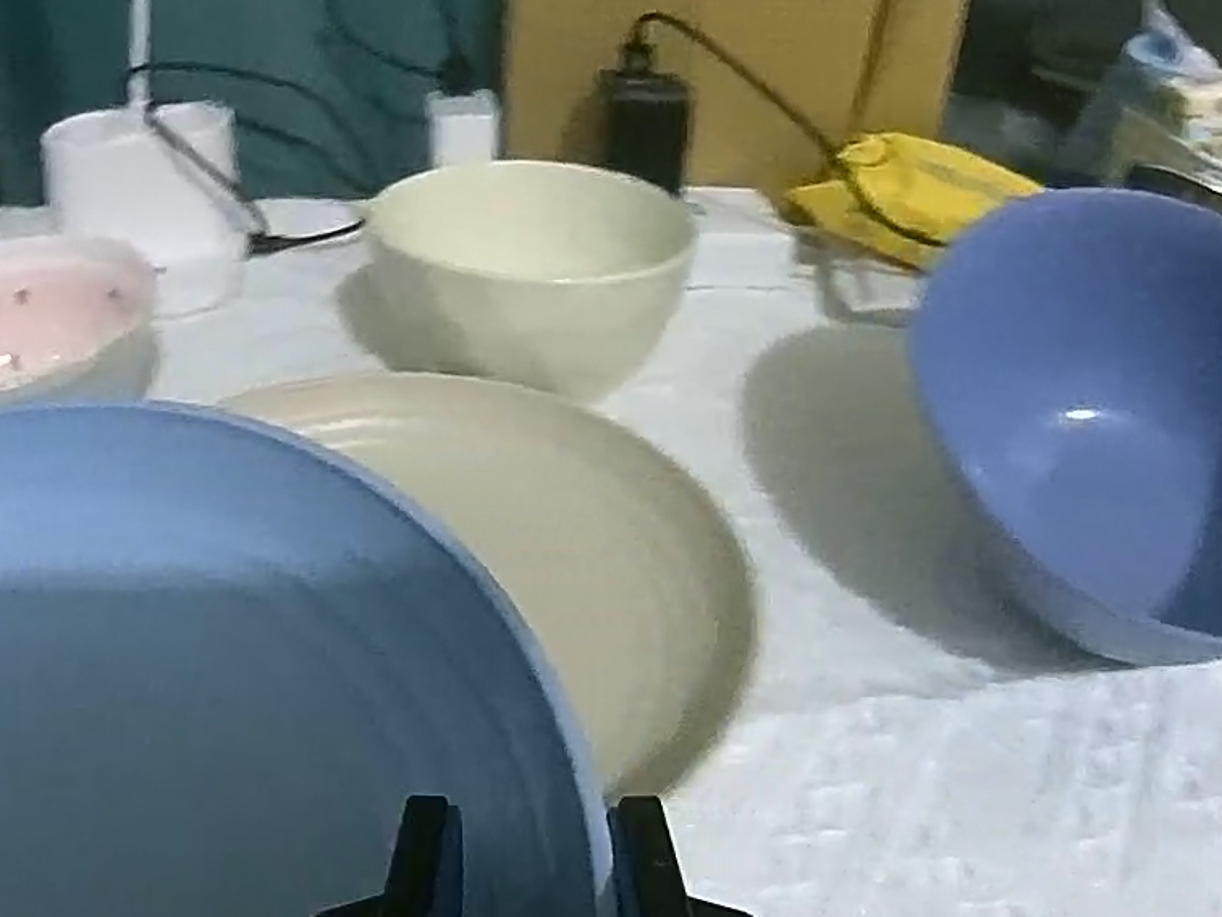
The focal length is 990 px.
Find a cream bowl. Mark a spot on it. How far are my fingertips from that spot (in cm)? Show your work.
Where the fingertips would meet: at (532, 832), depth ≈ 12.9 cm
Cream bowl: at (553, 232), depth ≈ 38.7 cm
Ahead = object depth − fingertip depth = 38.7 − 12.9 = 25.8 cm
Right of the fingertips ≈ 1.1 cm
Down from the fingertips ≈ -17.0 cm
Straight-line distance = √(ahead² + right² + down²) = √(25.8² + 1.1² + (-17.0)²) = 30.9 cm
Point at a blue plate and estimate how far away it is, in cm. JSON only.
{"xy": [5, 735], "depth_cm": 16.2}
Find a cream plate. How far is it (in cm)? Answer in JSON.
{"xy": [598, 537], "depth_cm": 29.6}
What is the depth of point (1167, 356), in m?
0.285
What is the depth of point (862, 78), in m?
0.441
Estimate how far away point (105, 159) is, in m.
0.387
